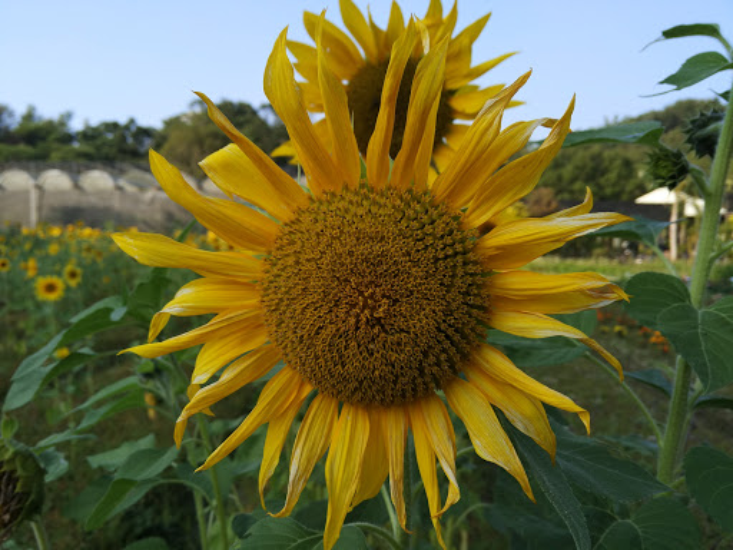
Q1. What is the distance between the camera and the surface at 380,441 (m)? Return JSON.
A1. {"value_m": 0.373}

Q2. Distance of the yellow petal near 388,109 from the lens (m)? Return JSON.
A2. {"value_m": 0.354}

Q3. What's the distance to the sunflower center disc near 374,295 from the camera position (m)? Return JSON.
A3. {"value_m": 0.350}

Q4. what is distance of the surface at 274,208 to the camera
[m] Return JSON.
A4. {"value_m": 0.385}

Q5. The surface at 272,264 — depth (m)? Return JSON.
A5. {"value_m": 0.379}

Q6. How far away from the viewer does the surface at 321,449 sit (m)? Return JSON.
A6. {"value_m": 0.377}

